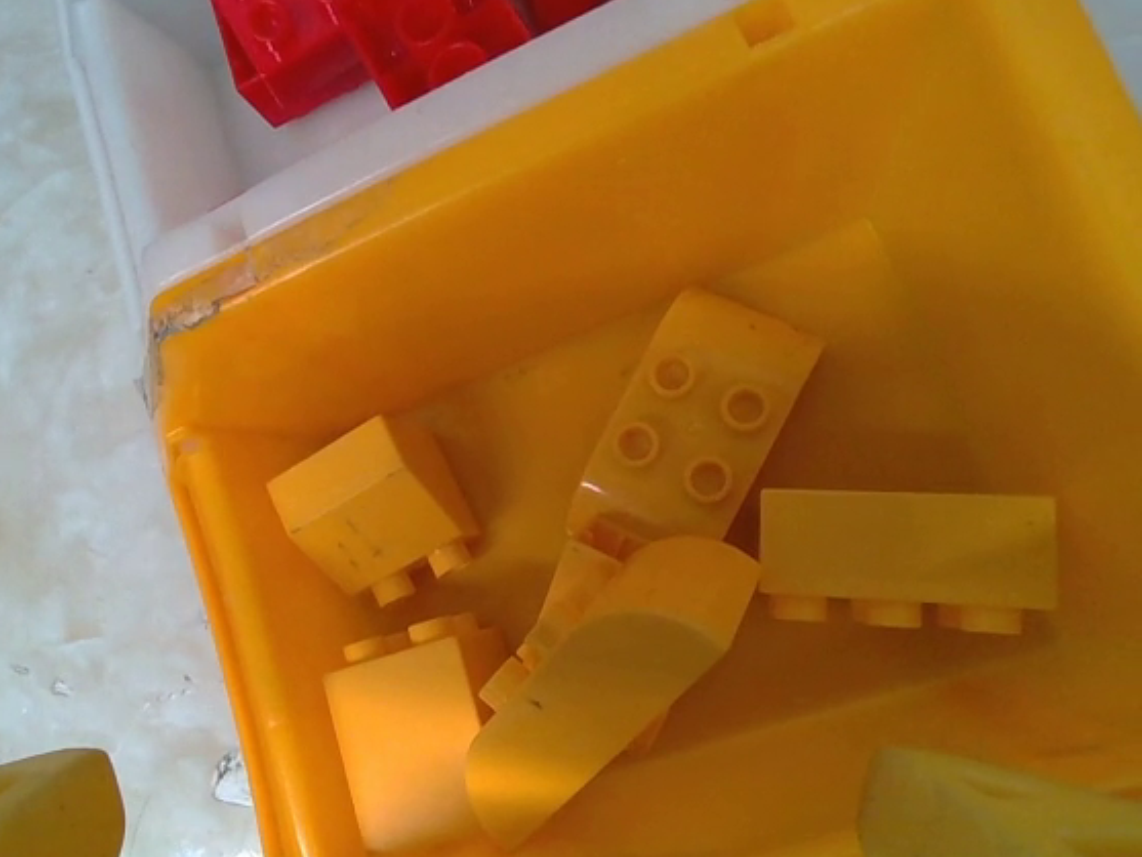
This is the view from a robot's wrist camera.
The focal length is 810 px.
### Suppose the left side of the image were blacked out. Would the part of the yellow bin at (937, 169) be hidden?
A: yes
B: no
B: no

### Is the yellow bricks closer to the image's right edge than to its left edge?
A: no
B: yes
B: yes

